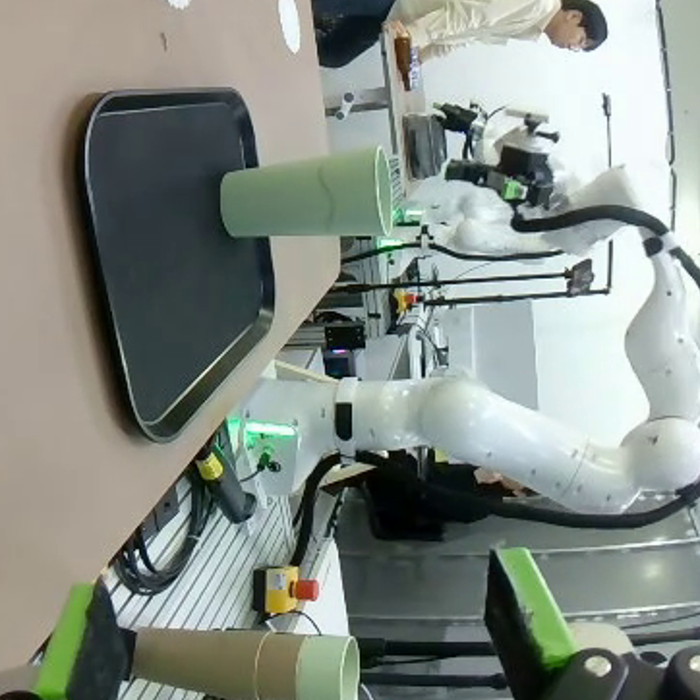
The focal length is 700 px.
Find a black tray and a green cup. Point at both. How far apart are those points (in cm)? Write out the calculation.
Black tray: pixel (186, 291), depth: about 59.7 cm
Green cup: pixel (323, 196), depth: about 63.1 cm
Offset across the image: about 14.8 cm
Depth offset = 63.1 - 59.7 = 3.4 cm
Total distance = sqrt(offset across the image^2 + depth offset^2) = sqrt(14.8^2 + 3.4^2) = 15.2 cm
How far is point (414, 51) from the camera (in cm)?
254.7
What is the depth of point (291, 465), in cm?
107.8
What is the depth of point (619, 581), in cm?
348.0
